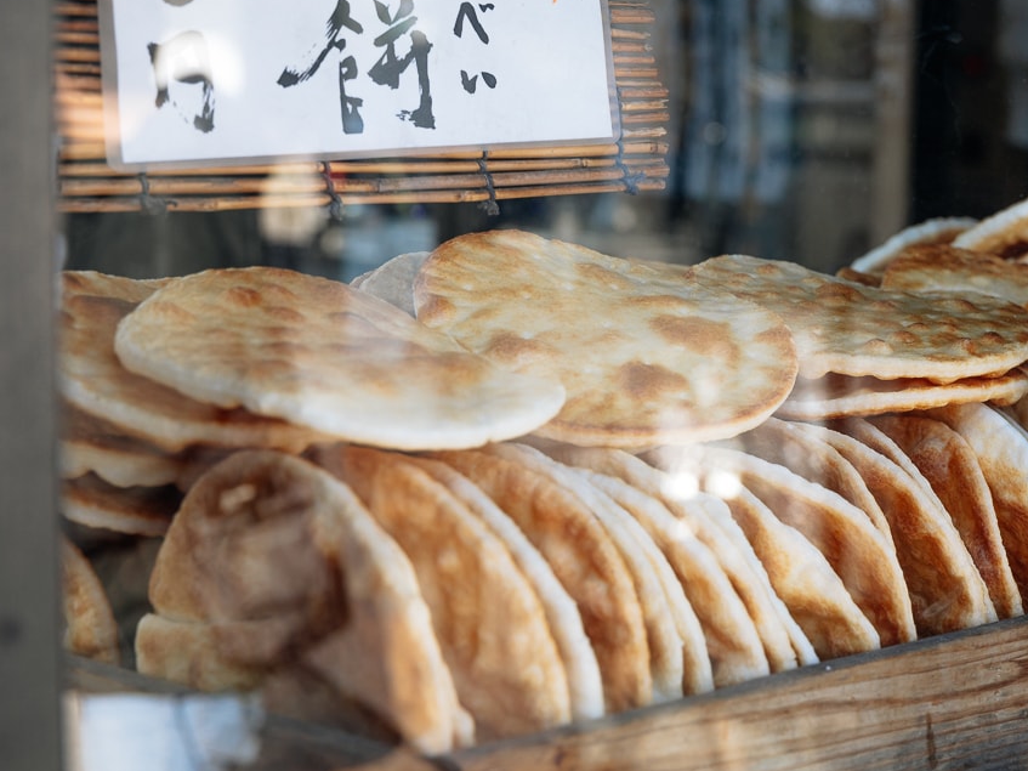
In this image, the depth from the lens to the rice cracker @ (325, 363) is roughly 801 millimetres.
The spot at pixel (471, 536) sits 805 millimetres from the camera.
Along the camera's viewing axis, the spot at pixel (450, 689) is 780 millimetres out.
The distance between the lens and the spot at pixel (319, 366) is 799 millimetres.
